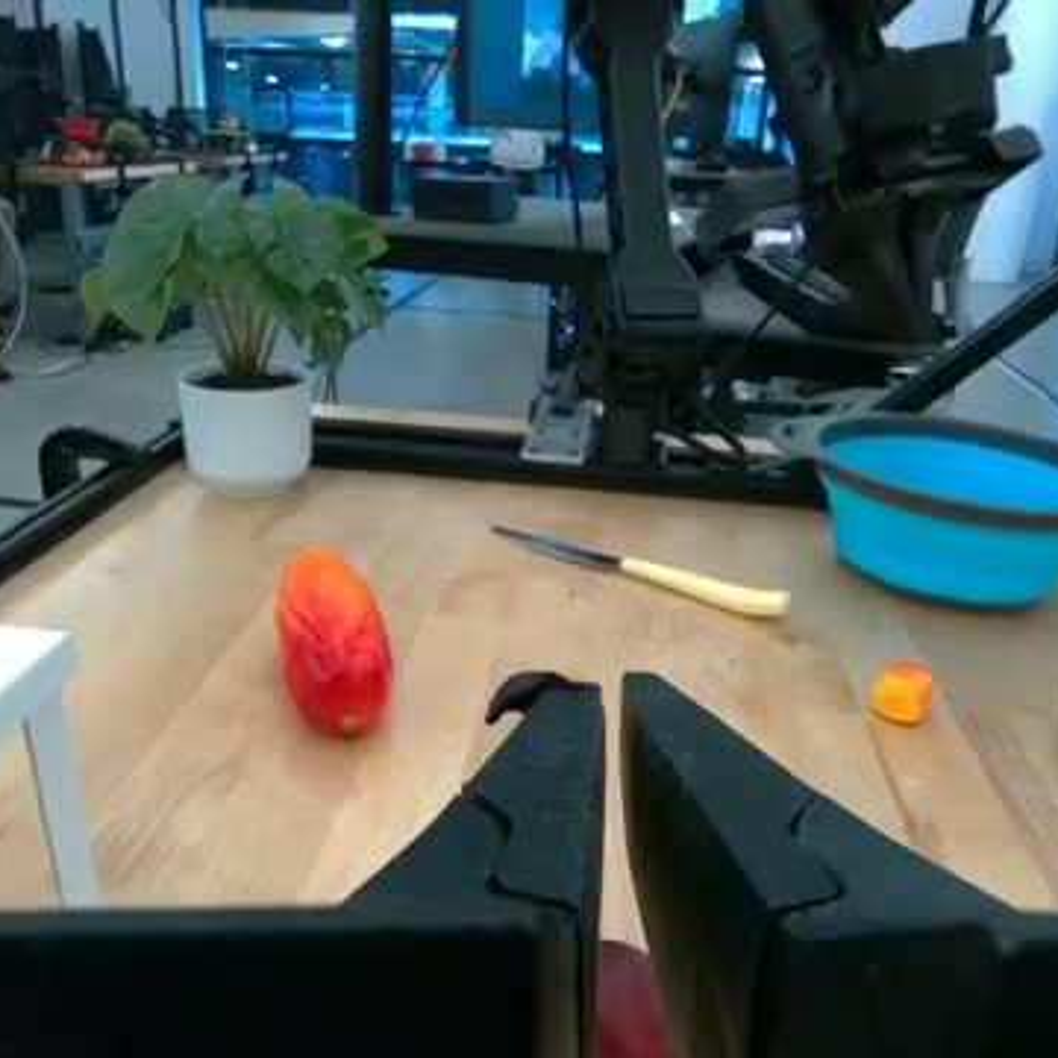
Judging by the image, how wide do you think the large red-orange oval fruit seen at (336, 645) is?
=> I'd estimate 4.7 cm.
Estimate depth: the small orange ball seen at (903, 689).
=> Depth: 46.3 cm.
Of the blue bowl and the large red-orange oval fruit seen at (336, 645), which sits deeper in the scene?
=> The blue bowl, it's more distant.
